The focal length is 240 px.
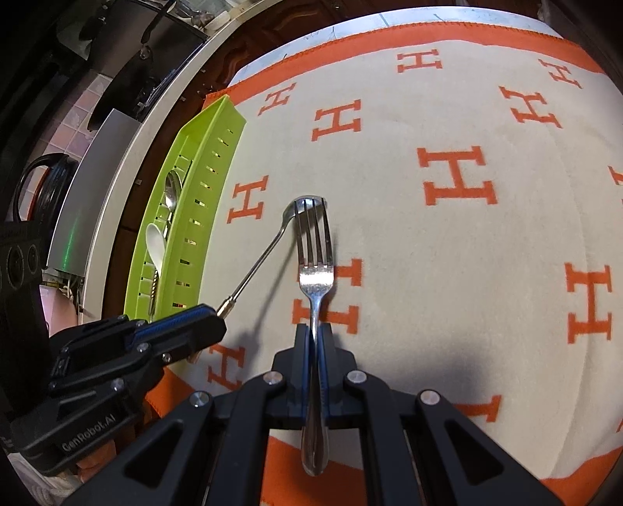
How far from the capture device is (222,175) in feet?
0.773

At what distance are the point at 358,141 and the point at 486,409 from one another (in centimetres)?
19.7

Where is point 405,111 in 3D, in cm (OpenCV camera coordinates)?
(7.3, -12.3, 14.6)

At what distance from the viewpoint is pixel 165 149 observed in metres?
0.387

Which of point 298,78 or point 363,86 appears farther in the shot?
point 298,78

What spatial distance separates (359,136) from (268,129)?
11.6 cm

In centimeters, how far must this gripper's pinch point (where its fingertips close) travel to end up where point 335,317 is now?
1.8

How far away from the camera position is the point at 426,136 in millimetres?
134

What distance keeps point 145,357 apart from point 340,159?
0.178 m

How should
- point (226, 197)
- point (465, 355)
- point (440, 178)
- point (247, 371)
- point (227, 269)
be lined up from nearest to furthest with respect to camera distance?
point (465, 355) < point (440, 178) < point (247, 371) < point (227, 269) < point (226, 197)

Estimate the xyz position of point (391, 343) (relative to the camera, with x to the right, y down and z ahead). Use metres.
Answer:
(0.043, 0.041, 0.120)

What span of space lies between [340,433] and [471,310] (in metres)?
0.104

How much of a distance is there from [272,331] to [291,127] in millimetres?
189

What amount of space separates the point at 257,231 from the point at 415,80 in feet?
0.652

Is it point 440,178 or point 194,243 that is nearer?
point 440,178

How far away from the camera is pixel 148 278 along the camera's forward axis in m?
0.255

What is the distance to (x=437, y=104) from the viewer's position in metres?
0.133

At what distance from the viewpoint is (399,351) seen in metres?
0.117

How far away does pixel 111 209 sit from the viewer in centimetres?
29.3

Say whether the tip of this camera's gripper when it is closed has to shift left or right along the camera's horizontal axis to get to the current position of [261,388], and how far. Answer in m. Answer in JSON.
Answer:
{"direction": "left", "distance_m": 0.018}

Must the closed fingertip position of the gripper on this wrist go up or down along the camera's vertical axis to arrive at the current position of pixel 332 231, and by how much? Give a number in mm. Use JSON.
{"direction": "up", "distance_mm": 61}

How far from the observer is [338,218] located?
15.5 cm

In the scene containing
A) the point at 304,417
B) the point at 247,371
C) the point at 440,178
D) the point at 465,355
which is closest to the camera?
the point at 304,417

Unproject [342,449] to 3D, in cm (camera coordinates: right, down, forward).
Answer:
(1.8, 11.2, 11.5)

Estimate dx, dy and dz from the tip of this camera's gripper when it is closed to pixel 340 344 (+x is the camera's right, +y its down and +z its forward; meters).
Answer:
(0.016, 0.008, 0.005)

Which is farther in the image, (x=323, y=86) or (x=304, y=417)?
(x=323, y=86)

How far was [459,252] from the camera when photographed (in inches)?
4.41
